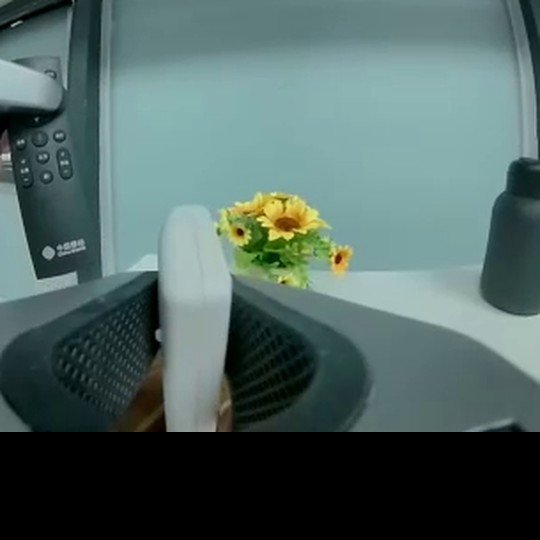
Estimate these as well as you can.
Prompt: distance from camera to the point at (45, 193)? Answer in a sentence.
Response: The distance between the lens and the point at (45, 193) is 12.4 cm.

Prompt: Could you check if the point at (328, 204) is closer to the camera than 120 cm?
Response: yes

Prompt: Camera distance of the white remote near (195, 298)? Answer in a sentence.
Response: The white remote near (195, 298) sits 8.9 cm from the camera.

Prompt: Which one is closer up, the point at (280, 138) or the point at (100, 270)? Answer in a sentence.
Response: Of the two, the point at (280, 138) and the point at (100, 270), the one nearest the camera is the point at (280, 138).

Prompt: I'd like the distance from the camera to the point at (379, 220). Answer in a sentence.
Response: From the lens, the point at (379, 220) is about 88.8 cm away.

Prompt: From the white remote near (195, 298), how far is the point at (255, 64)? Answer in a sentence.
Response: The direct distance between the white remote near (195, 298) and the point at (255, 64) works out to 85.5 cm.

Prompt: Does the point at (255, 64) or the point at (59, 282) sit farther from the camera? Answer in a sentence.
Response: Given the point at (255, 64) and the point at (59, 282), the farther one from the lens is the point at (59, 282).

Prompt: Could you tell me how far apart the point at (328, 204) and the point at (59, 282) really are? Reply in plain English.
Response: Straight-line distance, the point at (328, 204) to the point at (59, 282): 120.9 cm.

